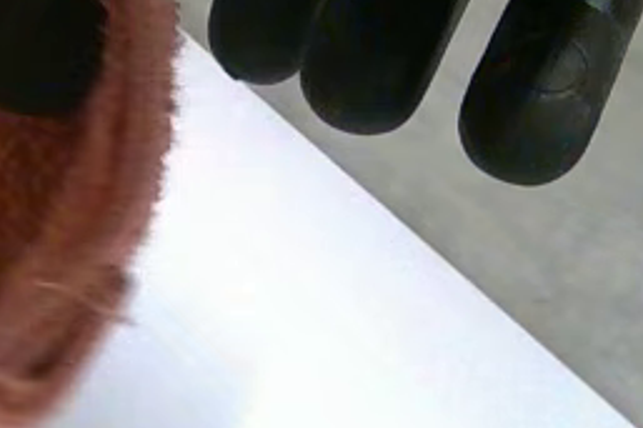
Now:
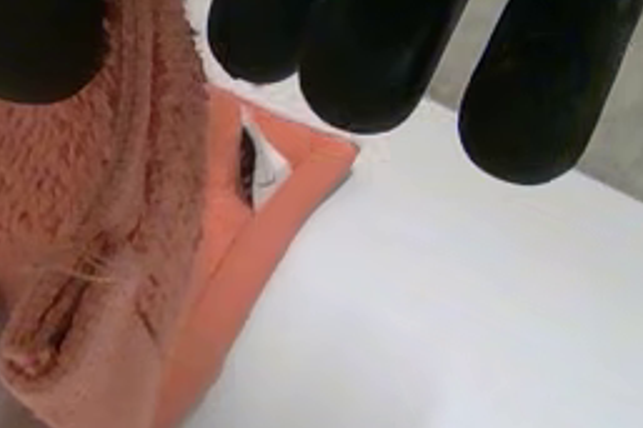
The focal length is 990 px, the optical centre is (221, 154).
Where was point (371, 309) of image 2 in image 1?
out of view
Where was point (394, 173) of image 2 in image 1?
[356, 331]
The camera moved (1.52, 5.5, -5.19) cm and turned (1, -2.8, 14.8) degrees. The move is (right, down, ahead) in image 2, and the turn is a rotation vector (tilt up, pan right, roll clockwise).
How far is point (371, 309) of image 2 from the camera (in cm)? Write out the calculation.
In image 1: out of view, so can't triangulate
Estimated depth ≈ 34.3 cm
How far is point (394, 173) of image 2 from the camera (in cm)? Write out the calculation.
In image 1: (356, 331)
Lens distortion: small
With the camera's turn undone = (356, 331) rotated by (-1, 2.8, -14.8) degrees = (449, 303)
Parallax in y = 303 - 173 = 130 px
Pixels from centre = 303 - 154 = 149 px
Depth = (focal length × move down - pixels from centre × move ahead) / parallax = (990 × 5.5 - 149 × (-5.19)) / 130 = (5445 - (-773.31)) / 130 = 6218.31 / 130 = 47.8 cm
